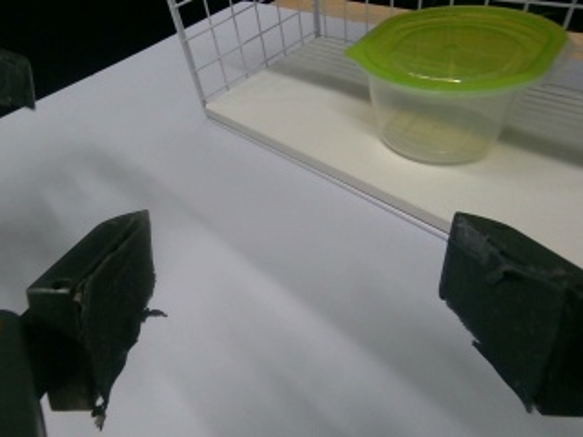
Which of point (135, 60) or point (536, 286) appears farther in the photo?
point (135, 60)

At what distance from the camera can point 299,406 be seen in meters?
0.176

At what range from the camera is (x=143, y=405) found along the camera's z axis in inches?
7.18

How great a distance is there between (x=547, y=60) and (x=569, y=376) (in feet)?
0.613

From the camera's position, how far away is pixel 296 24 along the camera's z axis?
0.464 meters

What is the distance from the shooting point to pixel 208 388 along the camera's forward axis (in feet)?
0.607

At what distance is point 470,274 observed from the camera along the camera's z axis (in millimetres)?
90

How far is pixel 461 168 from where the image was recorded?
0.816 ft

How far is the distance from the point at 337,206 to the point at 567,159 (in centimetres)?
13.3

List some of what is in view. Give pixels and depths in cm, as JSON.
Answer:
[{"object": "green lid", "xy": [456, 77], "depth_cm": 20.8}]

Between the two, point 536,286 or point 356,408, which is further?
point 356,408

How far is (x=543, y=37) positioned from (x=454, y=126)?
63 mm

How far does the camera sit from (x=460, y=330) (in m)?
0.193

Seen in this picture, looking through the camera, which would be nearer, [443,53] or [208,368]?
[208,368]

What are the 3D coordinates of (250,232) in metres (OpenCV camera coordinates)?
(-0.027, 0.009, 0.252)

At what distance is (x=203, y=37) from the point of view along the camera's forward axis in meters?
0.493

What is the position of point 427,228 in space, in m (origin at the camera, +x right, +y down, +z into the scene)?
(0.077, 0.006, 0.235)

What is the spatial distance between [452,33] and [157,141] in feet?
0.781
